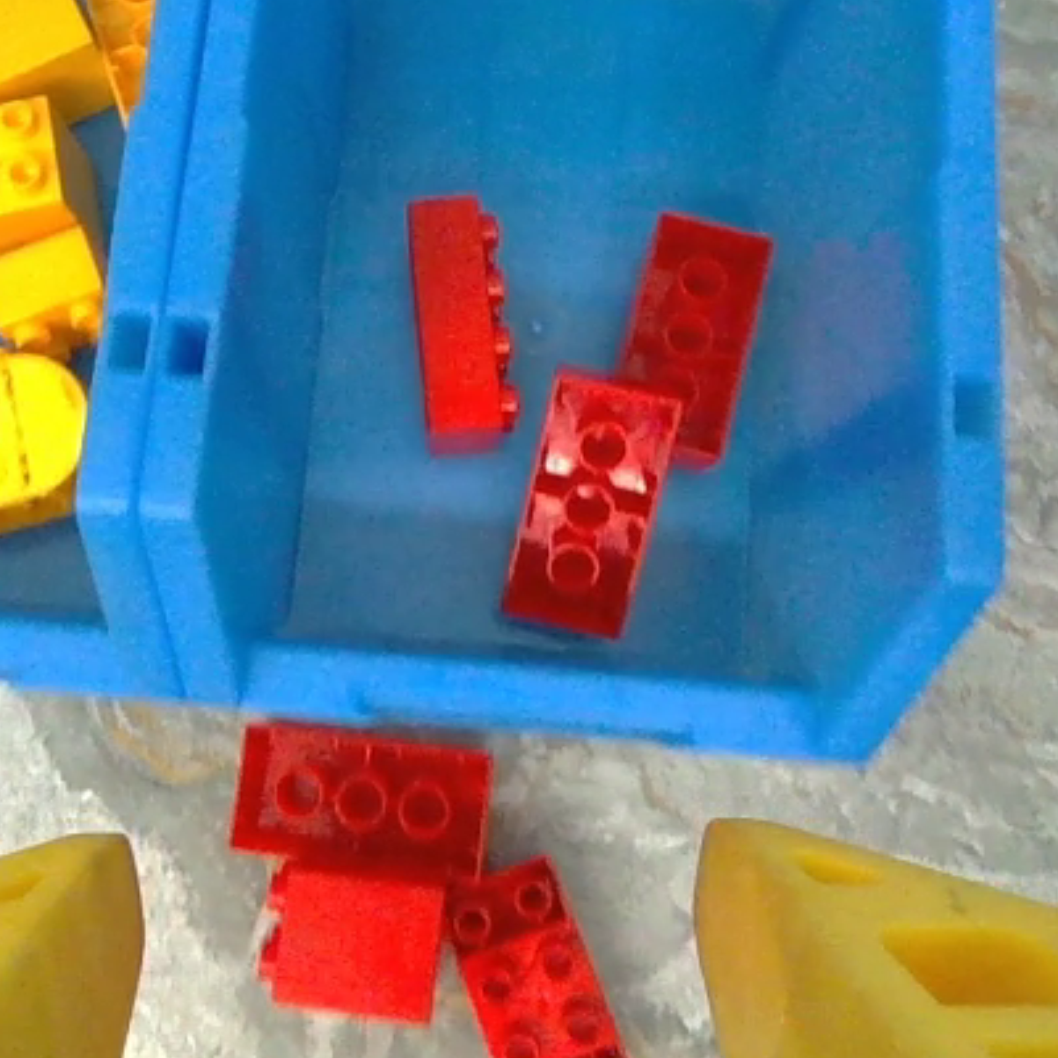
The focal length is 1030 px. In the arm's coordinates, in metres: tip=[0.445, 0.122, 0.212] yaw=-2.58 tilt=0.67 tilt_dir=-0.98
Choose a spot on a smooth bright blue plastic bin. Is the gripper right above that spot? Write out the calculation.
Smooth bright blue plastic bin: at (589, 38)
Spot straight below the gripper: (437, 779)
Error right in the image ≈ 0.053 m
Error up in the image ≈ 0.217 m
Image right, in the arm's axes = (cos(yaw), sin(yaw)) = (cos(-2.58), sin(-2.58)) = (-0.846, -0.533)
Image up, in the arm's axes = (-sin(yaw), cos(yaw)) = (0.533, -0.846)
Move = error right × image right + error up × image up = 0.053 × (-0.846, -0.533) + 0.217 × (0.533, -0.846) = (0.071, -0.212) m
New position = tip + move = (0.445, 0.122) + (0.071, -0.212) = (0.516, -0.090) m
Length of the move = √(0.071² + (-0.212)²) = 0.224 m
Lined up (within 0.02 m)? 0.224 ≥ 0.02, so no
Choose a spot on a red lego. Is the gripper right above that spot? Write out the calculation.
Red lego: at (705, 273)
Spot straight below the gripper: (437, 779)
Error right in the image ≈ 0.077 m
Error up in the image ≈ 0.132 m
Image right, in the arm's axes = (cos(yaw), sin(yaw)) = (cos(-2.58), sin(-2.58)) = (-0.846, -0.533)
Image up, in the arm's axes = (-sin(yaw), cos(yaw)) = (0.533, -0.846)
Move = error right × image right + error up × image up = 0.077 × (-0.846, -0.533) + 0.132 × (0.533, -0.846) = (0.005, -0.153) m
New position = tip + move = (0.445, 0.122) + (0.005, -0.153) = (0.450, -0.031) m
Length of the move = √(0.005² + (-0.153)²) = 0.153 m
Lined up (within 0.02 m)? 0.153 ≥ 0.02, so no
